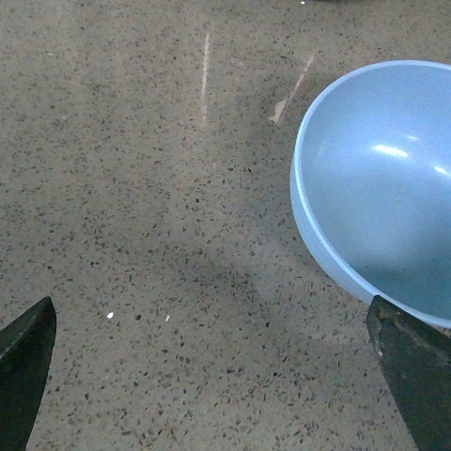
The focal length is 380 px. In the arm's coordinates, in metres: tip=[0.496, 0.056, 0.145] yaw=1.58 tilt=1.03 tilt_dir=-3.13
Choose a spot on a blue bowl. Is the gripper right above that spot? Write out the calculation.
Blue bowl: pixel (382, 178)
Spot straight below the gripper: (186, 366)
Gap right in the picture ≈ 0.120 m
Gap up in the picture ≈ 0.109 m
Picture right, in the arm's axes = (cos(yaw), sin(yaw)) = (cos(1.58), sin(1.58)) = (-0.009, 1.000)
Picture up, in the arm's axes = (-sin(yaw), cos(yaw)) = (-1.000, -0.009)
Move = gap right × picture right + gap up × picture up = 0.120 × (-0.009, 1.000) + 0.109 × (-1.000, -0.009) = (-0.110, 0.119) m
Goal = tip + move = (0.496, 0.056) + (-0.110, 0.119) = (0.386, 0.175) m
Length of the move = √((-0.110)² + 0.119²) = 0.162 m
Lined up (within 0.02 m)? 0.162 ≥ 0.02, so no
